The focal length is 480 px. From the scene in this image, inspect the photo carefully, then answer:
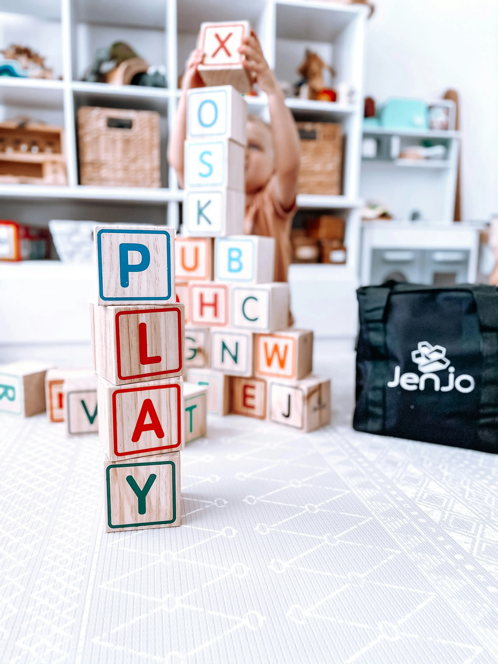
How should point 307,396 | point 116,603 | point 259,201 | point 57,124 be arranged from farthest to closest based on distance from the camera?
point 57,124
point 259,201
point 307,396
point 116,603

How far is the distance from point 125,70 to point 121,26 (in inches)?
17.1

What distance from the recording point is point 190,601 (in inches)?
23.6

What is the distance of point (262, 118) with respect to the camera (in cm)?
181

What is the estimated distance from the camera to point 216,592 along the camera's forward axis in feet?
2.02

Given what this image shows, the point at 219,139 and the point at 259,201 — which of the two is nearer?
the point at 219,139

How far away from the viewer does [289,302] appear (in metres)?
1.38

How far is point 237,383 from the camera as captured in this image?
1.32 m

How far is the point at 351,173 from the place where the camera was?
7.02 feet

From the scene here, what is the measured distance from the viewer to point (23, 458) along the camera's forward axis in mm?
1023

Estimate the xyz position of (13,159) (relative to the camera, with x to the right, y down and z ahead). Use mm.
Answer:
(-946, -692, 1939)

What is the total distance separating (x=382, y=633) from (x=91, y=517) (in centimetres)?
48

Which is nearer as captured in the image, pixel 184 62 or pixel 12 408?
pixel 12 408

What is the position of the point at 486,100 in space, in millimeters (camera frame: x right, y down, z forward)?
(1265, -1234, 2568)

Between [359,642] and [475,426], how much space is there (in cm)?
68

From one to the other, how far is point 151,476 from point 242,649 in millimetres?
293

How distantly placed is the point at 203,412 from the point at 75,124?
143 cm

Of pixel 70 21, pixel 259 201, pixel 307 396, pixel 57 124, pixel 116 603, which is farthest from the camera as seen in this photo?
pixel 57 124

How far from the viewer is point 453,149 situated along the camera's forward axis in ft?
8.02

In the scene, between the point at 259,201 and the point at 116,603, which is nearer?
the point at 116,603

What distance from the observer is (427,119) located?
237cm

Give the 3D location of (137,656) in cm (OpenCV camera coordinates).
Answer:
(-12, 35, 52)

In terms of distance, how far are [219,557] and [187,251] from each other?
817 mm
